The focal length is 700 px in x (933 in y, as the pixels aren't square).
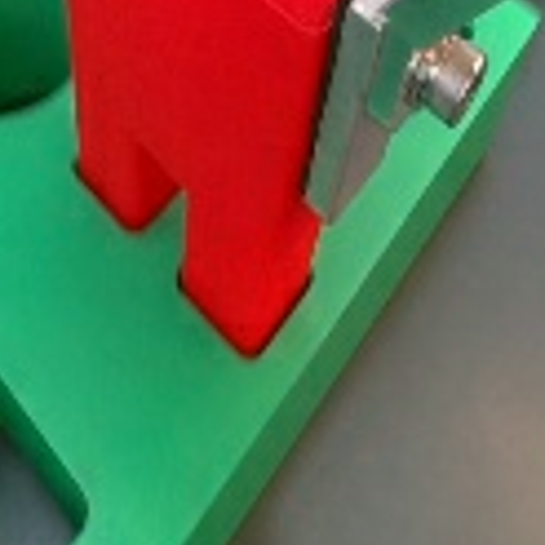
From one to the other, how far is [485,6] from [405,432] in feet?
0.45

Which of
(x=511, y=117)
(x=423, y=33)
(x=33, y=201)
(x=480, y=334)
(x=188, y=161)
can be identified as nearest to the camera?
(x=423, y=33)

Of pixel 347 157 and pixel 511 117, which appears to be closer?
pixel 347 157

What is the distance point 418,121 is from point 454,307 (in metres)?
0.06

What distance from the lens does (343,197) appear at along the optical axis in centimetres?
13.0

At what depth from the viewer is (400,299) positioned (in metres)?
0.24

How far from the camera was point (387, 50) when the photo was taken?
0.11 meters

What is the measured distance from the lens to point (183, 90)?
0.13 meters

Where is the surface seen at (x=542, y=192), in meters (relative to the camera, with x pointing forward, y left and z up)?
(0.261, -0.094, 0.022)

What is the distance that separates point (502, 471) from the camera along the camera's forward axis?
0.22m

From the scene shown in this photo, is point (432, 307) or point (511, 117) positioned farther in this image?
point (511, 117)

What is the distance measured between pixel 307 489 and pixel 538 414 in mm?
73

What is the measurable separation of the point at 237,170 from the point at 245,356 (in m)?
0.04

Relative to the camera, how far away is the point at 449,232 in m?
0.25

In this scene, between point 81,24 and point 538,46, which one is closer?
point 81,24

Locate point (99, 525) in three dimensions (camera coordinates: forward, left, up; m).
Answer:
(0.148, 0.037, -0.040)

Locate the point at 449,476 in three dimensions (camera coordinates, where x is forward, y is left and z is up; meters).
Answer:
(0.215, -0.050, -0.044)

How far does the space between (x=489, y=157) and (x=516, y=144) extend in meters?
0.01

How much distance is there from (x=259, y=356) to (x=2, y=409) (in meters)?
0.07

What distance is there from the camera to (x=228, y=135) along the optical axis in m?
0.13

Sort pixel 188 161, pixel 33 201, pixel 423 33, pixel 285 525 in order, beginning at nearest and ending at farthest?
1. pixel 423 33
2. pixel 188 161
3. pixel 33 201
4. pixel 285 525

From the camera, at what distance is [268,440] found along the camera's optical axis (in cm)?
17.4

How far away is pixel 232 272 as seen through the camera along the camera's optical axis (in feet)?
0.51
